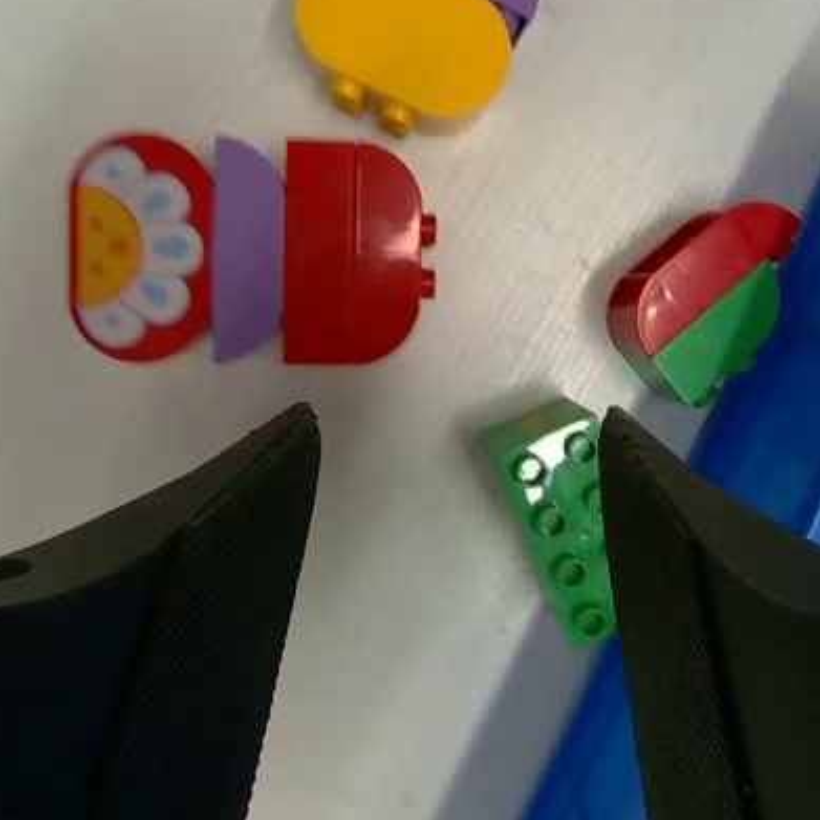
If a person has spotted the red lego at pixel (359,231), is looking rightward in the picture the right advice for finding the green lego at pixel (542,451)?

yes

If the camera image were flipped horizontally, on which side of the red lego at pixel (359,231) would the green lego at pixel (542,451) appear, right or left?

left

